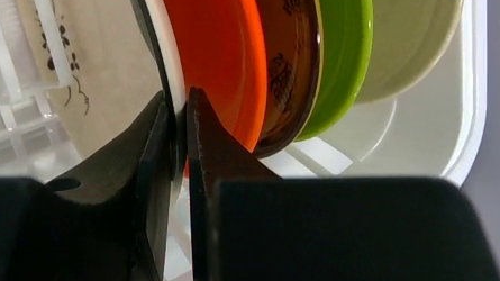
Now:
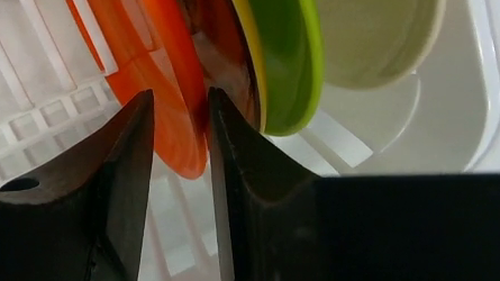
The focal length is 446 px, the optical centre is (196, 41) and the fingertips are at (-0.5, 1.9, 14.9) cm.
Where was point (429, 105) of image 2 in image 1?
[406, 121]
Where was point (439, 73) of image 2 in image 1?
[422, 93]
